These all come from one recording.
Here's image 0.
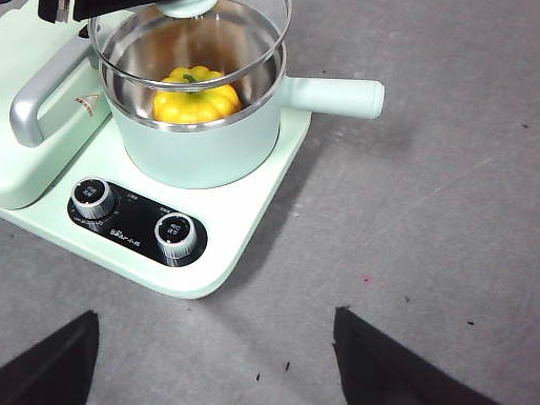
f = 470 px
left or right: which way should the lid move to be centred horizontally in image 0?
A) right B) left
A

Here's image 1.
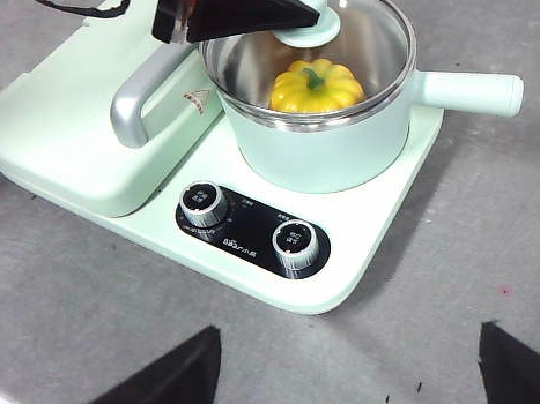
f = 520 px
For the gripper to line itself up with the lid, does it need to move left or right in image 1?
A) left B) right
B

